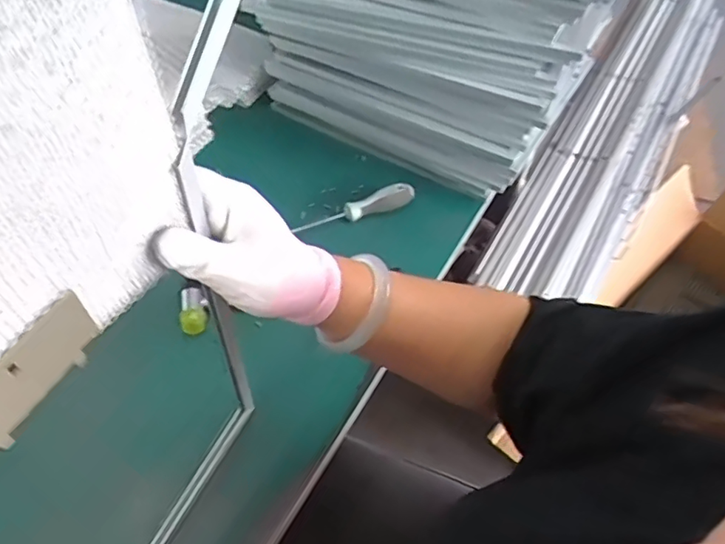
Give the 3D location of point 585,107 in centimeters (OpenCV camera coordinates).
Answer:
(41.7, -30.9, 111.5)

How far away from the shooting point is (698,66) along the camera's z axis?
4.779 feet

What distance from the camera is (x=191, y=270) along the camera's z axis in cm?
31.3

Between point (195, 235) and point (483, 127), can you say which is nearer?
point (195, 235)

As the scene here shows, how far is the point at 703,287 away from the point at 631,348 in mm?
1037

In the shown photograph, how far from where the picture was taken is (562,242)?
1265 millimetres

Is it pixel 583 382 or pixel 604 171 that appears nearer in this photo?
pixel 583 382

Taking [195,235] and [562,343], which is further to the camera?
[562,343]

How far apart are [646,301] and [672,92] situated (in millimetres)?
580

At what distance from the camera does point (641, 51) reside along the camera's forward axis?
1798 millimetres

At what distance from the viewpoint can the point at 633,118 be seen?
111.0cm

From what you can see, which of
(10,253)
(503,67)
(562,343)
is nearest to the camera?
(10,253)

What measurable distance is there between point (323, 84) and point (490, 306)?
40.0 cm

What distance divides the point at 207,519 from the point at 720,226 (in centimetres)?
107.3

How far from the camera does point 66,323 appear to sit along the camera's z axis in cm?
29.2

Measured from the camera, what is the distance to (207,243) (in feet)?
1.07

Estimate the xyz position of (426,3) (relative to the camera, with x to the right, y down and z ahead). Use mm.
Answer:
(63, -269, 583)

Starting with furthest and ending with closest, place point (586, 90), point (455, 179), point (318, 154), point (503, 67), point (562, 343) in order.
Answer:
point (586, 90) > point (318, 154) > point (455, 179) > point (503, 67) > point (562, 343)

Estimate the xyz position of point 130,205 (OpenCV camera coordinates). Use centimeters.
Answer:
(-12.1, -3.5, 29.2)

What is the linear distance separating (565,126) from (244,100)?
57.9cm

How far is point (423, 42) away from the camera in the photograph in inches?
23.99

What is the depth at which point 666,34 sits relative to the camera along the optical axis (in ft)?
5.59

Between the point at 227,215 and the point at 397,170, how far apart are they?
0.47m
